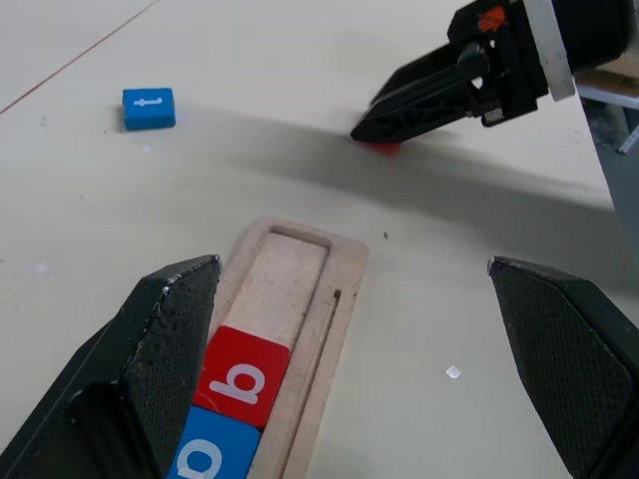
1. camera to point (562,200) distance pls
About 23.5 centimetres
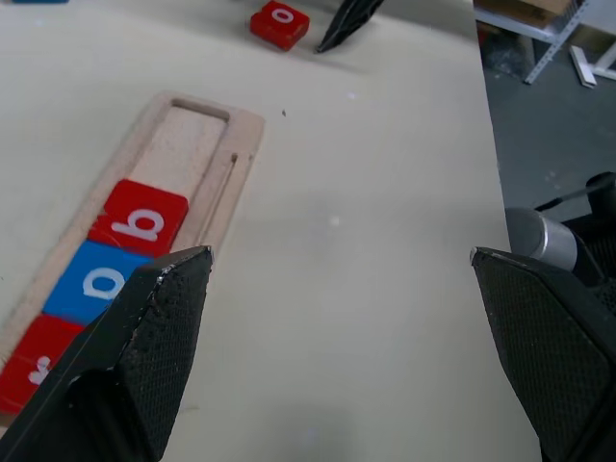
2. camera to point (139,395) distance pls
About 6.2 centimetres
